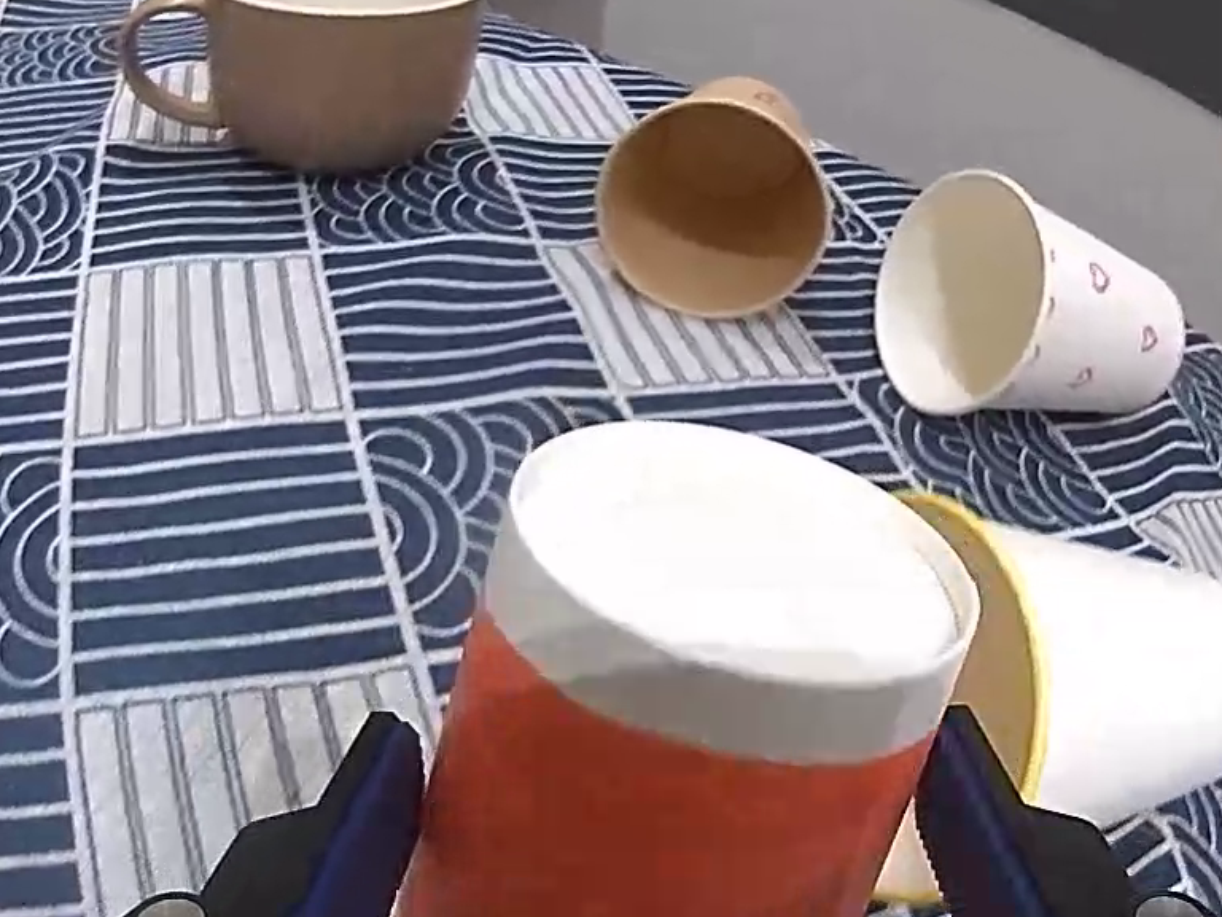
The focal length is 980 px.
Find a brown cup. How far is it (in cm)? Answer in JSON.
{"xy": [716, 218], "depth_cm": 32.1}
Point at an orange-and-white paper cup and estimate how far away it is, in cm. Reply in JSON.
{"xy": [716, 643], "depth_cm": 8.6}
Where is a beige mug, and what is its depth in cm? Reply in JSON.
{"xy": [344, 39], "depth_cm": 26.9}
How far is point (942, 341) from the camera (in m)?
0.296
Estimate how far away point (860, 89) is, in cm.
90.9
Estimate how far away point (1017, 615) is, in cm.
14.3
